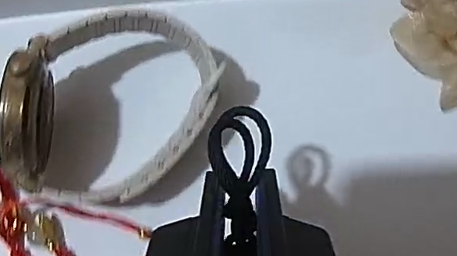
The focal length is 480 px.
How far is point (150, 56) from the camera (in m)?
0.181
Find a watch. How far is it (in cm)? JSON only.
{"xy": [24, 110], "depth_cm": 13.0}
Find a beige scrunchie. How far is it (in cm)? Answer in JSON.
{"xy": [435, 37], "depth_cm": 17.3}
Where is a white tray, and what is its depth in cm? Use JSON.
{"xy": [423, 202], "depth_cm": 16.2}
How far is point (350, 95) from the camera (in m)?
0.179
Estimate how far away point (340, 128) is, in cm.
17.3
